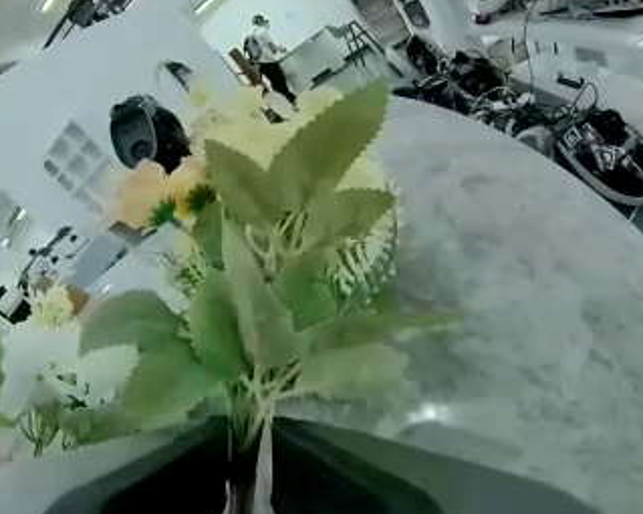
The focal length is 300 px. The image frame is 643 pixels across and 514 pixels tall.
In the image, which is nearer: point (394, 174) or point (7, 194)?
point (394, 174)

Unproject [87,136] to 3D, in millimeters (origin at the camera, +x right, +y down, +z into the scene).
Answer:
(-2741, -1545, 2864)

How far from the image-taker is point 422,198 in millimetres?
205

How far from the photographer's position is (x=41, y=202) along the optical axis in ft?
10.249

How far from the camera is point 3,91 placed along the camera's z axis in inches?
89.99

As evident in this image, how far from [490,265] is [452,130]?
145mm

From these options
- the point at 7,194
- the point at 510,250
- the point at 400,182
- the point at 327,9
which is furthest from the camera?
the point at 327,9

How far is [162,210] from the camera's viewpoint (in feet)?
0.476

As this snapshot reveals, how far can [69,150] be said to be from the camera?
2.889m

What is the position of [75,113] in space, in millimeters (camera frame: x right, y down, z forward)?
(-2818, -1799, 2697)

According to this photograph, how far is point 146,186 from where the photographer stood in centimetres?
14.0

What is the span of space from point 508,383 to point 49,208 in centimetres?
499.3

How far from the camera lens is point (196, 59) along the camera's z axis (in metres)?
2.754

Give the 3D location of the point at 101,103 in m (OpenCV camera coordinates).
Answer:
(-2.431, -1.850, 2.729)

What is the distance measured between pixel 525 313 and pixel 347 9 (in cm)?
585.4

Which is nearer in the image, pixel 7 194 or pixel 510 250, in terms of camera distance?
pixel 510 250

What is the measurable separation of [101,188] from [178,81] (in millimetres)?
1723

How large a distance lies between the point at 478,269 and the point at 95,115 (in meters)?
4.109

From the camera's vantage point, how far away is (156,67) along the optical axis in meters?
2.698

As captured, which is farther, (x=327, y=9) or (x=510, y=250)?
(x=327, y=9)

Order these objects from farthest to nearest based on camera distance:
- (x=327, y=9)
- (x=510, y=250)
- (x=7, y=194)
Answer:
(x=327, y=9), (x=7, y=194), (x=510, y=250)

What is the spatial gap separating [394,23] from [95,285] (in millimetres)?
5651

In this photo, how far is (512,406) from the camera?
9.7 centimetres
